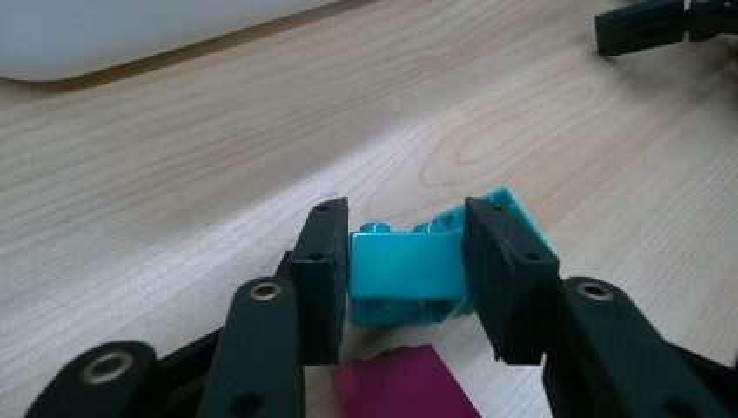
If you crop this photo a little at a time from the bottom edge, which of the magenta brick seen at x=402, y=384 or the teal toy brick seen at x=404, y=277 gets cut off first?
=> The magenta brick.
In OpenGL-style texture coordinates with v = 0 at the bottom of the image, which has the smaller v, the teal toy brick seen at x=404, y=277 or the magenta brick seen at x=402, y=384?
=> The magenta brick.
